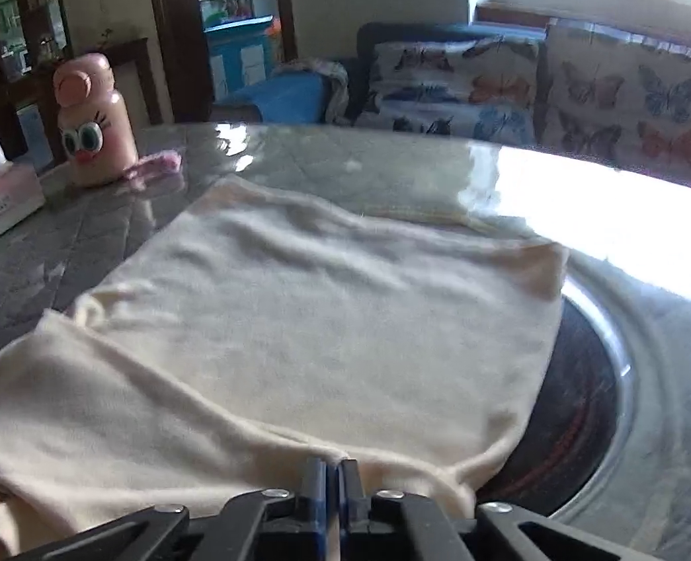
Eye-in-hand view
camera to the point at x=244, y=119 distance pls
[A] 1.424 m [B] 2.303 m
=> [A]
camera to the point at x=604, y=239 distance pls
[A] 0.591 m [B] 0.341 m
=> [B]
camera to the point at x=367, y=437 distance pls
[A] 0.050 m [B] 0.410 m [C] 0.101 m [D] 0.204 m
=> [D]
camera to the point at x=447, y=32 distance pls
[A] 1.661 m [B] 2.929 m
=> [A]
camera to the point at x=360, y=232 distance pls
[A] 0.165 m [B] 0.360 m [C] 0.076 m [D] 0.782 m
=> [B]
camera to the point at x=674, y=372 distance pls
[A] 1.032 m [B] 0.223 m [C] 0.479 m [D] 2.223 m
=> [B]
